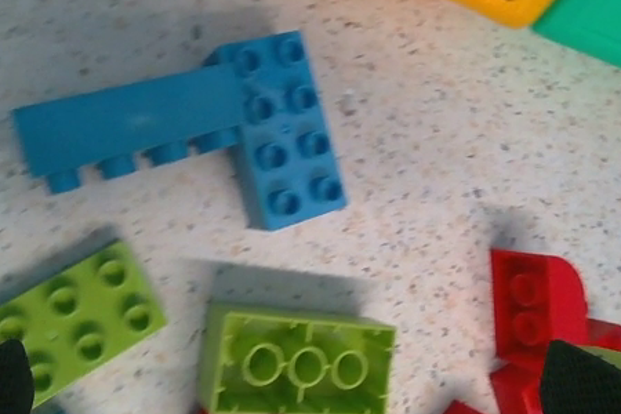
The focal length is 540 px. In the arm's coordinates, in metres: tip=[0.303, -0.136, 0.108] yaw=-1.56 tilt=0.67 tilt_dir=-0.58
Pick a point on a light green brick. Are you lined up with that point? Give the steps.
Light green brick: at (300, 362)
Spot straight below the gripper: (171, 294)
Offset right in the picture ≈ 0.042 m
Offset up in the picture ≈ -0.023 m
Picture right, in the arm's axes = (cos(yaw), sin(yaw)) = (cos(-1.56), sin(-1.56)) = (0.011, -1.000)
Picture up, in the arm's axes = (-sin(yaw), cos(yaw)) = (1.000, 0.011)
Move = offset right · picture right + offset up · picture up = 0.042 · (0.011, -1.000) + (-0.023) · (1.000, 0.011) = (-0.023, -0.042) m
New position = tip + move = (0.303, -0.136) + (-0.023, -0.042) = (0.280, -0.178) m
Distance to move = √((-0.023)² + (-0.042)²) = 0.048 m
Lined up (within 0.02 m)? 0.048 ≥ 0.02, so no
